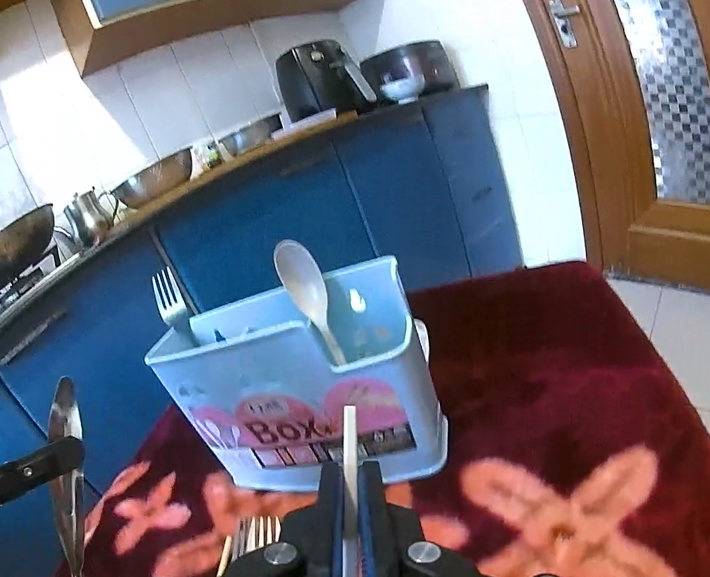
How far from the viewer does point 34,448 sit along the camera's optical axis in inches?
20.60

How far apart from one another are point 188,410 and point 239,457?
0.182ft

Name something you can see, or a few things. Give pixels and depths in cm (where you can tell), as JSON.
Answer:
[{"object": "white chopstick", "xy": [349, 541]}, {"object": "steel knife", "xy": [71, 480], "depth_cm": 17.6}]

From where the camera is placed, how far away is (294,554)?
0.069 m

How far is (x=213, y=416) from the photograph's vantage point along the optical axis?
275mm

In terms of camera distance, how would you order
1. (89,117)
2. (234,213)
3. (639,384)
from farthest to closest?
(89,117) > (234,213) > (639,384)

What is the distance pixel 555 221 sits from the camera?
146.4cm

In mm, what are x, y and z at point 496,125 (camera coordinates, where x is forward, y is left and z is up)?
(1425, -536, 653)

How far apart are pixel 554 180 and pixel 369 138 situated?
31.11 inches

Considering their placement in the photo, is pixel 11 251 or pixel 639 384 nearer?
pixel 639 384

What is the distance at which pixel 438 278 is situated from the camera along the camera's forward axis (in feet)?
4.127

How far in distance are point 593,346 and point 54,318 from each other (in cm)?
76.1

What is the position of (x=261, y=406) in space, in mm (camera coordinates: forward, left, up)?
(254, 62, -77)

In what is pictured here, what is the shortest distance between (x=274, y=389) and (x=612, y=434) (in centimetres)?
23.7

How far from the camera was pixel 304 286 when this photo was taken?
0.913ft

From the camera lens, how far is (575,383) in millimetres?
291

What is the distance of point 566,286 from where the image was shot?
42.3 cm

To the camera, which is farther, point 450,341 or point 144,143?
point 144,143
